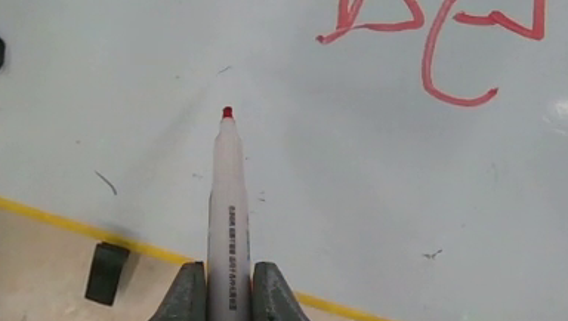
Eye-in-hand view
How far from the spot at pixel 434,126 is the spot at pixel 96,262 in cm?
Approximately 14.4cm
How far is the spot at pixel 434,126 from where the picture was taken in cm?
Approximately 22.0cm
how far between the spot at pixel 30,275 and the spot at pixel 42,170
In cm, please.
Approximately 6.0cm
